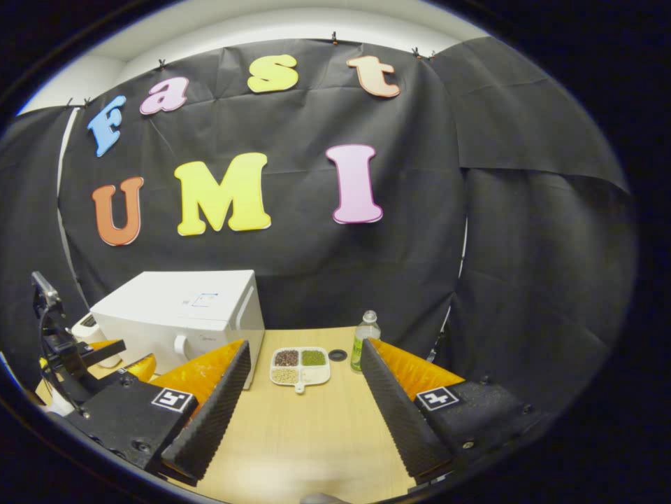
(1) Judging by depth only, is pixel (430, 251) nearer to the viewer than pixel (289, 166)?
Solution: no
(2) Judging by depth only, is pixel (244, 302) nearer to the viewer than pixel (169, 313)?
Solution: no
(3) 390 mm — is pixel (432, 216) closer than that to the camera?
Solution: no
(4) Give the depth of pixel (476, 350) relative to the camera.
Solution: 682 mm
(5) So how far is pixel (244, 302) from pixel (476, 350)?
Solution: 877 mm
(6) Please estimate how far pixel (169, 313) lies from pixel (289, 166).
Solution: 631 mm
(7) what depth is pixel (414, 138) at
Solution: 709 mm
